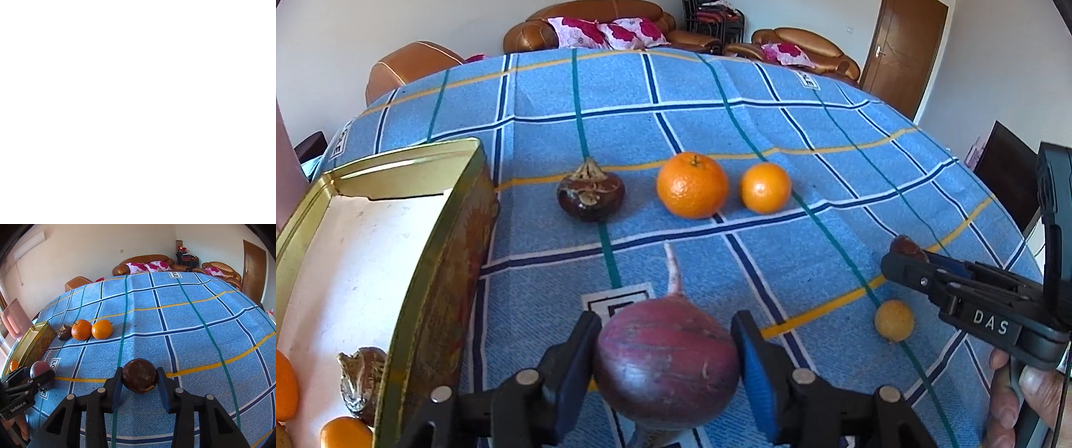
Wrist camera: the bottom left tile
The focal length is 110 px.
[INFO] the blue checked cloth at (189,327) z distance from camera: 17.3cm
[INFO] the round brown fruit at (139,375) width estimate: 3.5cm
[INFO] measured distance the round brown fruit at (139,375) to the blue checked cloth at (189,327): 13.1cm
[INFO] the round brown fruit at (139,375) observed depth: 10.0cm
